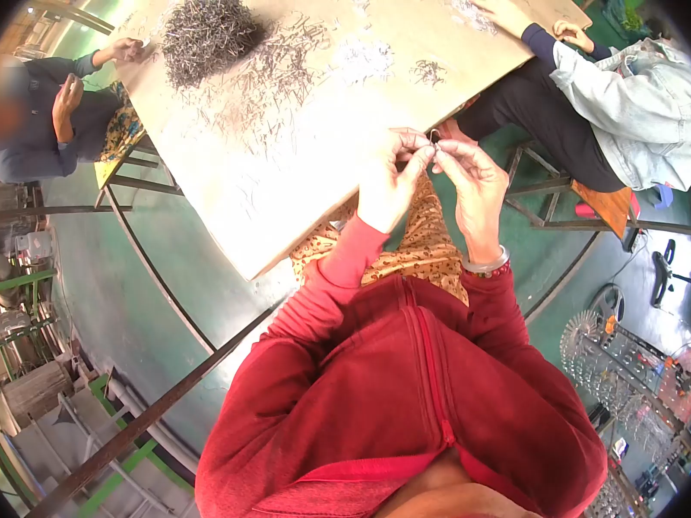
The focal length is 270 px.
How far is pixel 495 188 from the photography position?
0.800ft

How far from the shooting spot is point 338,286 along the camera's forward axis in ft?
1.01

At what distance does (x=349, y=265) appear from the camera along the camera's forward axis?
297 mm

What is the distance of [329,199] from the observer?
1.350 feet

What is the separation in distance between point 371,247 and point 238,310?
3.890 feet

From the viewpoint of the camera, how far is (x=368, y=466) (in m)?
0.12

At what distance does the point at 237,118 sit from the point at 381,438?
0.52 metres

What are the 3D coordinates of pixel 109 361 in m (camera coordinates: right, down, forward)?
(-2.148, 0.925, 1.550)

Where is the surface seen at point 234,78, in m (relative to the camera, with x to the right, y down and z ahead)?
(-0.215, -0.356, 0.398)

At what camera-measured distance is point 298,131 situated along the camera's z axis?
0.40 meters

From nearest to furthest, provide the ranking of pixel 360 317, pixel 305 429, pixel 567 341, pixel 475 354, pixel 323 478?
pixel 323 478 < pixel 305 429 < pixel 475 354 < pixel 360 317 < pixel 567 341

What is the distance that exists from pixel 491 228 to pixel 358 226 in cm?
15.0

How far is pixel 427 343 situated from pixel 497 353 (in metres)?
0.14

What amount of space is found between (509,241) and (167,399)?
145.1 cm

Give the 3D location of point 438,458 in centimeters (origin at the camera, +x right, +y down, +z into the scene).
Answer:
(7.4, 15.5, 15.4)

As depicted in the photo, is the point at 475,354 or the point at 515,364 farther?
the point at 515,364

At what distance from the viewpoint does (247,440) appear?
15.2 cm

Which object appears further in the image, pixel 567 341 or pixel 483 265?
pixel 567 341

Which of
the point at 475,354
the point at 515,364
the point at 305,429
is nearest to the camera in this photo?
the point at 305,429

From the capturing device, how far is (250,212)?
43.1 centimetres

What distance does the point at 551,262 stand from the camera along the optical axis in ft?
3.57

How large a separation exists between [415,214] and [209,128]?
563 mm

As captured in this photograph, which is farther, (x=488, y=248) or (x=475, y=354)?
(x=488, y=248)
